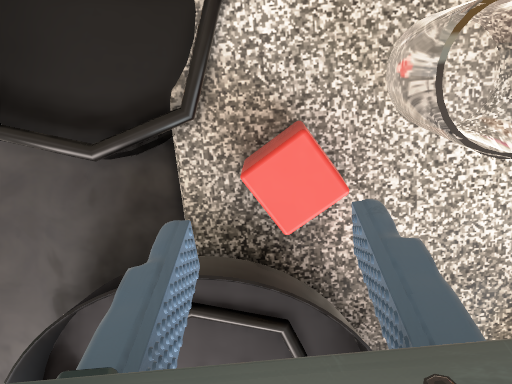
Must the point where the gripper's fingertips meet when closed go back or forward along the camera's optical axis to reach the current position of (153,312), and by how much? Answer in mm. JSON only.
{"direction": "back", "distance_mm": 50}

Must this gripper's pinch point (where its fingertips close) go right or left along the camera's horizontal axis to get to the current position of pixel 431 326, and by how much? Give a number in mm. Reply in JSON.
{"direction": "right", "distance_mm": 30}

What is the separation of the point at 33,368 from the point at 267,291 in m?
0.17

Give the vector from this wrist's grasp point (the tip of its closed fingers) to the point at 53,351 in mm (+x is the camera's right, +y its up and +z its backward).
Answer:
(-156, -103, -178)

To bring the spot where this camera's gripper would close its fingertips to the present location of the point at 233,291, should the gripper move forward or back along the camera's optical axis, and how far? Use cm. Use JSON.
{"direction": "forward", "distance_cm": 16.8}

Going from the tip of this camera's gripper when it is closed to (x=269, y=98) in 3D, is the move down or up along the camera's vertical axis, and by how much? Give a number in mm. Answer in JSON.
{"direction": "up", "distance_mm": 77}

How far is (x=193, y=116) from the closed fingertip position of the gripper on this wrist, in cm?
15.6

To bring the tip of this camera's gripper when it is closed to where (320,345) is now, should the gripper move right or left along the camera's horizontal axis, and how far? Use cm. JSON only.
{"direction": "right", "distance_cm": 4.2}

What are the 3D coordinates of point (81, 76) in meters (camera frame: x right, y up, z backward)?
(-0.114, 0.075, -0.300)

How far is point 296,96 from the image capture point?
0.30 meters

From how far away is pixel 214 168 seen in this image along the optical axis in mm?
318

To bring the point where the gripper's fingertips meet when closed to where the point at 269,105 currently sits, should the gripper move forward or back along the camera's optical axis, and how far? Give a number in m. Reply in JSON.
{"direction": "forward", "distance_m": 0.142}

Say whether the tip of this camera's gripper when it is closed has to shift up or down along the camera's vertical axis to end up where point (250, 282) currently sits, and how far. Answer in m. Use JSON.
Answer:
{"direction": "down", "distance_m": 0.039}

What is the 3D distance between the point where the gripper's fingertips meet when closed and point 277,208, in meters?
0.11

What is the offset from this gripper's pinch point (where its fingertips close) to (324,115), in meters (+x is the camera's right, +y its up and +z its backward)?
(0.040, 0.066, -0.143)

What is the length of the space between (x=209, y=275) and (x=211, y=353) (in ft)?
0.33

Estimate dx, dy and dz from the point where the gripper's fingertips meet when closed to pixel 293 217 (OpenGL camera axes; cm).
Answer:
(1.6, 0.0, -11.2)

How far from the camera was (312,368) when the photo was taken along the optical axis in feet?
0.24

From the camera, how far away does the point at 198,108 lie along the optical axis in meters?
0.31

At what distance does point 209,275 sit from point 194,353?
102 millimetres
